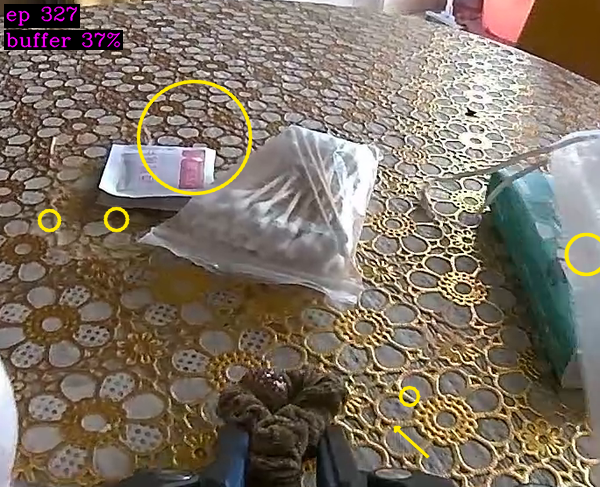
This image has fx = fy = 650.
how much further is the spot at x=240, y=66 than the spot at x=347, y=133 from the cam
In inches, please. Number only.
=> 2.2
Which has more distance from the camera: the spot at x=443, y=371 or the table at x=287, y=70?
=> table at x=287, y=70
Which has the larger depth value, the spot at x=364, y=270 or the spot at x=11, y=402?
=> spot at x=364, y=270
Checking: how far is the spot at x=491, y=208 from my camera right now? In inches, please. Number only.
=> 11.7
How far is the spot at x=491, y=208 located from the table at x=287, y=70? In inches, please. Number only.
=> 7.0
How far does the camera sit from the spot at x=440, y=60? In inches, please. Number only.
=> 18.4
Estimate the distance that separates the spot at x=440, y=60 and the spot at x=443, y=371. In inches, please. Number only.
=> 12.2
